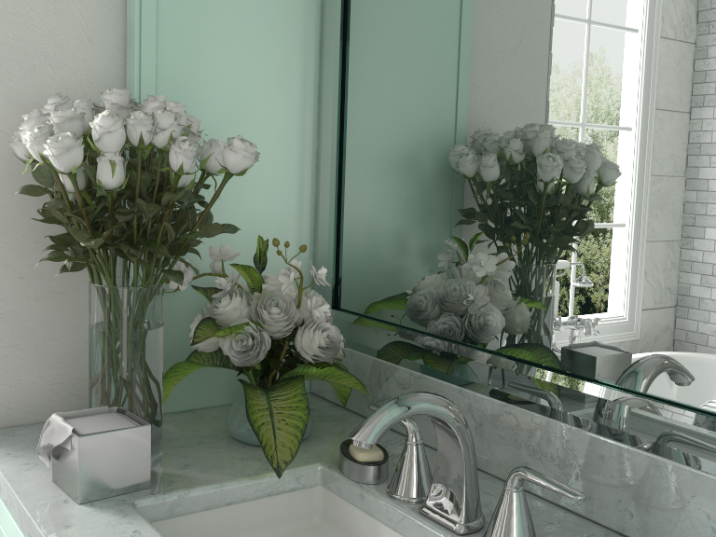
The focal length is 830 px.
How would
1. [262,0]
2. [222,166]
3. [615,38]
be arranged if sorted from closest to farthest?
1. [615,38]
2. [222,166]
3. [262,0]

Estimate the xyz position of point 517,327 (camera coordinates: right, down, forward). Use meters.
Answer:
(0.27, 0.10, 1.39)

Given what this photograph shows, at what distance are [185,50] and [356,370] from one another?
747 mm

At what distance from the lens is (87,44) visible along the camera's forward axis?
159 centimetres

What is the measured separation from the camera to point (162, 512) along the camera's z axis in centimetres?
130

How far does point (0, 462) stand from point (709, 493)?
111 centimetres

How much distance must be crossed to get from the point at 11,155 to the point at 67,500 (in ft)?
2.17

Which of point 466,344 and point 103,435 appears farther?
point 466,344

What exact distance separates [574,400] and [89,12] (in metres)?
1.14

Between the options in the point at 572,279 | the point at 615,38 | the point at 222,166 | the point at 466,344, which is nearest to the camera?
the point at 615,38

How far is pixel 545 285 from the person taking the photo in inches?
52.4

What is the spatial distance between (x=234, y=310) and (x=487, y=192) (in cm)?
50

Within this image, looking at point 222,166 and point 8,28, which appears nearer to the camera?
point 222,166

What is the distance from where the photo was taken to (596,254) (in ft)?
4.10

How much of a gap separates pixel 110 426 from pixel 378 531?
18.0 inches

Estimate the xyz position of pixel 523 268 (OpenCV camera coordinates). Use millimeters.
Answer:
(273, -1, 1369)

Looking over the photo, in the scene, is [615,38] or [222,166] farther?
[222,166]

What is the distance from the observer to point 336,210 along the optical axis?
1803mm

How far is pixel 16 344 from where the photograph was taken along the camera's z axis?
1.58 m

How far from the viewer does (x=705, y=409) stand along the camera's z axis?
43.9 inches

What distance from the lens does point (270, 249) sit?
181cm

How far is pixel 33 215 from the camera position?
1567 millimetres

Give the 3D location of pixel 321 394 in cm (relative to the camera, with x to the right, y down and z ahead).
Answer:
(-8, 29, 187)
